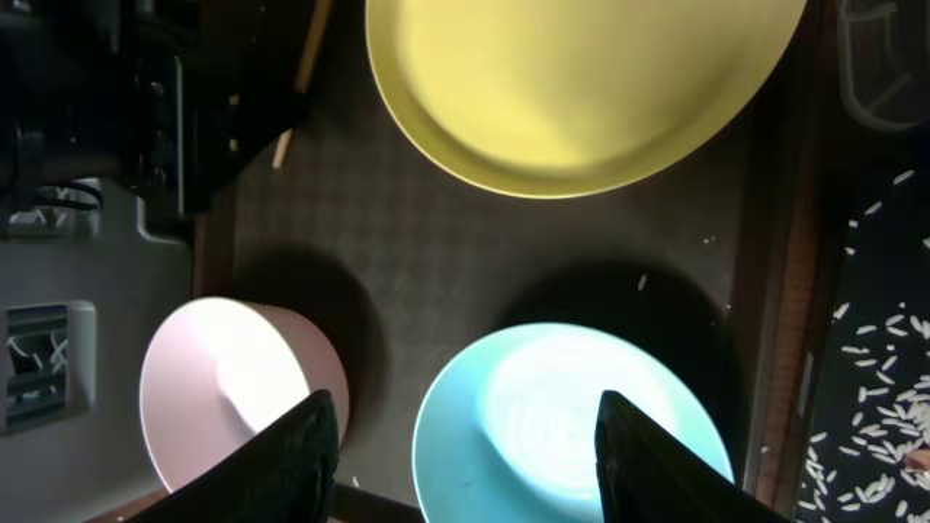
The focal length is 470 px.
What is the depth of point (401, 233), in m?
0.248
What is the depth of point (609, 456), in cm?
8.6
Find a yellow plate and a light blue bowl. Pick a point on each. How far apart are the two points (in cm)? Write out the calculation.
Yellow plate: pixel (554, 95), depth: about 21.5 cm
Light blue bowl: pixel (472, 478), depth: about 21.7 cm
Difference across the image: about 18.0 cm
Depth difference = 21.7 - 21.5 = 0.2 cm
Straight-line distance = sqrt(difference across the image^2 + depth difference^2) = sqrt(18.0^2 + 0.2^2) = 18.0 cm
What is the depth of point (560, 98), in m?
0.214
